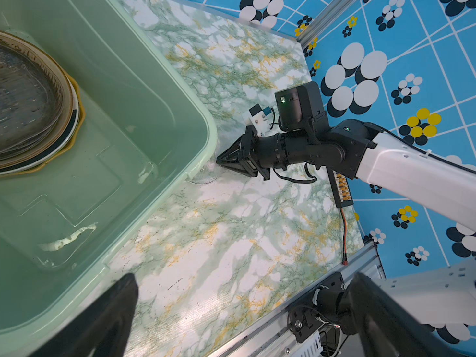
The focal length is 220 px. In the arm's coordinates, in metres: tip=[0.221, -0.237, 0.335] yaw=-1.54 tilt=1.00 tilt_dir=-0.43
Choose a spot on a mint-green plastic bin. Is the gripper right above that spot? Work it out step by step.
Mint-green plastic bin: pixel (9, 217)
Spot straight below the gripper: (123, 264)
Gap right in the picture ≈ -0.145 m
Gap up in the picture ≈ 0.056 m
Picture right, in the arm's axes = (cos(yaw), sin(yaw)) = (cos(-1.54), sin(-1.54)) = (0.031, -1.000)
Picture up, in the arm's axes = (-sin(yaw), cos(yaw)) = (1.000, 0.031)
Move = gap right × picture right + gap up × picture up = -0.145 × (0.031, -1.000) + 0.056 × (1.000, 0.031) = (0.052, 0.147) m
Target = tip + move = (0.221, -0.237) + (0.052, 0.147) = (0.273, -0.090) m
Distance to move = √(0.052² + 0.147²) = 0.156 m
Lined up (within 0.02 m)? 0.156 ≥ 0.02, so no
